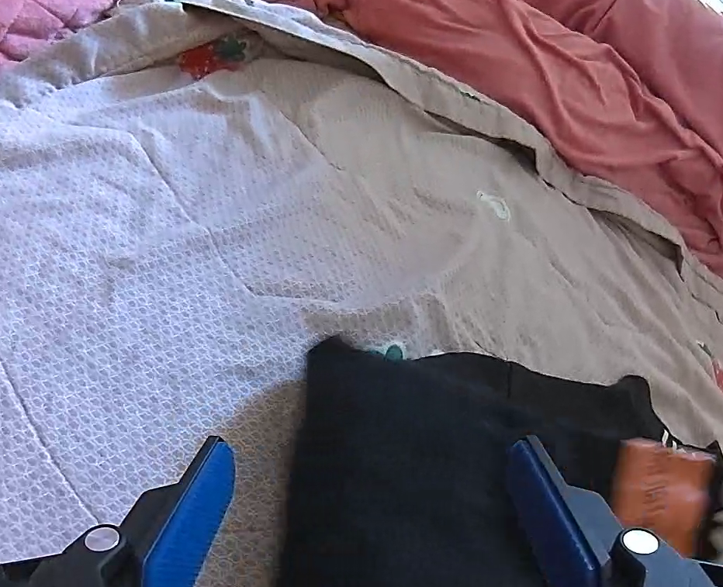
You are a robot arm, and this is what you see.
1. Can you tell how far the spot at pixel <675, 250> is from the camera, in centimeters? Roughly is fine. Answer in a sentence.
Relative to the camera, the spot at pixel <675, 250> sits at a depth of 47 cm.
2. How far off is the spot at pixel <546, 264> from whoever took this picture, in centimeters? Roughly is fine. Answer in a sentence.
From the viewpoint of this photo, the spot at pixel <546, 264> is 36 cm away.
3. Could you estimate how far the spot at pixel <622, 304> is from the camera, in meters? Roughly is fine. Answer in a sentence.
The distance between the lens and the spot at pixel <622, 304> is 0.37 m.
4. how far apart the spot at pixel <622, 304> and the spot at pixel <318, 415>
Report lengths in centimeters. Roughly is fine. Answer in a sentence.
The straight-line distance between the spot at pixel <622, 304> and the spot at pixel <318, 415> is 32 cm.
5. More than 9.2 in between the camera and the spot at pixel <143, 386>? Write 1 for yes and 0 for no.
0
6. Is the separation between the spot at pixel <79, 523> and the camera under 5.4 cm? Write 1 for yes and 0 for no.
0
